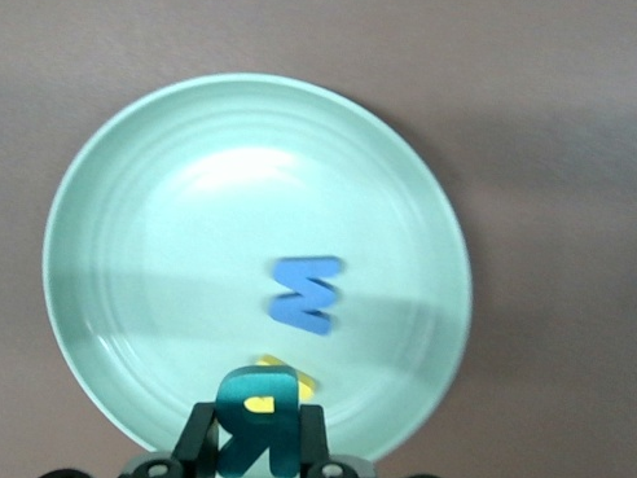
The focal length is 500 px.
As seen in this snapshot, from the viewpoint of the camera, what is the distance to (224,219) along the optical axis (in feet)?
0.795

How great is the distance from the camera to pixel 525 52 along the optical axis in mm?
220

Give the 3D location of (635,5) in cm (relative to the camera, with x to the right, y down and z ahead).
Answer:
(12.8, -9.4, 21.4)

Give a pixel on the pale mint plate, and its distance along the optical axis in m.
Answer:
[130,241], 0.247 m

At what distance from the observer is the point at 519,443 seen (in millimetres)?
262

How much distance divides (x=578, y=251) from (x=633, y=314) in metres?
0.041

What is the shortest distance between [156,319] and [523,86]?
0.207 metres

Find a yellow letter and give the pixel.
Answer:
[304,380]

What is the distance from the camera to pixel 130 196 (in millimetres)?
239

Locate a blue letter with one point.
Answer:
[304,293]

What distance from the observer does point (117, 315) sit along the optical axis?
255 millimetres

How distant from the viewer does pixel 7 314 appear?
0.884ft

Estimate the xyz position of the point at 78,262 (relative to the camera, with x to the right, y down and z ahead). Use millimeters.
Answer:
(-119, 12, 241)

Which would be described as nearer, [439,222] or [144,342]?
[439,222]

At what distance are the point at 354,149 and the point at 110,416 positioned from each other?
7.10 inches

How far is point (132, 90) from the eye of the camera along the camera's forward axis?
0.236 m

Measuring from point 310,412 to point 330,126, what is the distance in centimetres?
12.2

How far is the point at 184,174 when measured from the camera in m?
0.237

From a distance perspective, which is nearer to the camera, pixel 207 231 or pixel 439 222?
pixel 439 222

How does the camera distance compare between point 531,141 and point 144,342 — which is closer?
point 531,141
